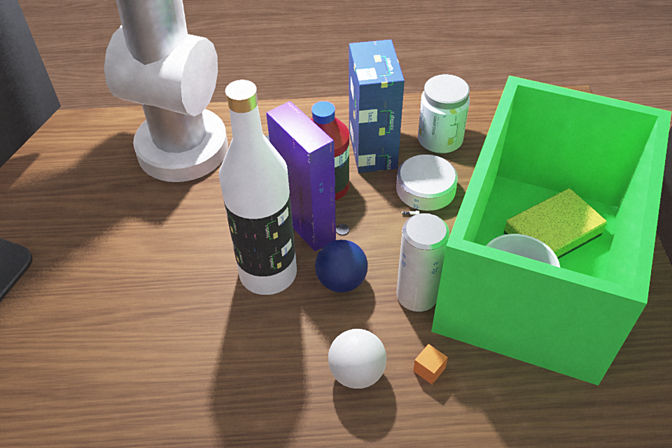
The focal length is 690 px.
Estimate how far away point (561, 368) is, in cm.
80.3
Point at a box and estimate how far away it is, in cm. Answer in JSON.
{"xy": [375, 105], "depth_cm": 92.9}
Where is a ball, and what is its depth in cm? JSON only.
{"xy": [357, 358], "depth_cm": 75.7}
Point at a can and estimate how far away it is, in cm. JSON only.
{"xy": [426, 182], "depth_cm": 96.3}
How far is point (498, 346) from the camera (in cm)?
81.8
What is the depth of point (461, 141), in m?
1.04
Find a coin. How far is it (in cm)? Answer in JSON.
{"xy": [342, 229], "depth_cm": 95.3}
